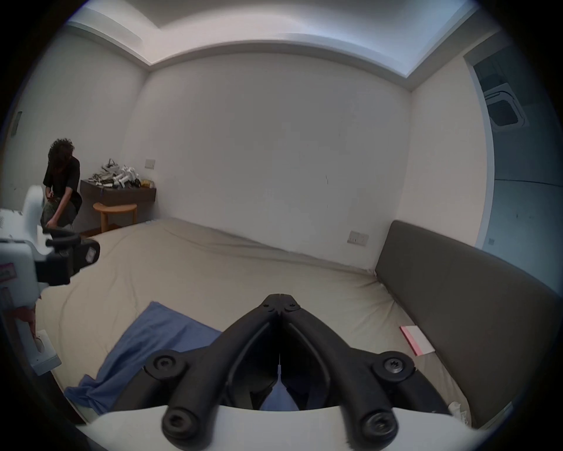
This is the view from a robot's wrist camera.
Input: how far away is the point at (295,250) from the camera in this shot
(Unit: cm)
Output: 137.3 cm
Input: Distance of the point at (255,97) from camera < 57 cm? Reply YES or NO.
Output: NO
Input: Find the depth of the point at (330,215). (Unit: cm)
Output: 129.3 cm
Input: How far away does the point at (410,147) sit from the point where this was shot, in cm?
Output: 109.2 cm
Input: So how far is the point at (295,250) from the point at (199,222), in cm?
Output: 90.9 cm
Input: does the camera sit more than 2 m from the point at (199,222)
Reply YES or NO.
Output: NO
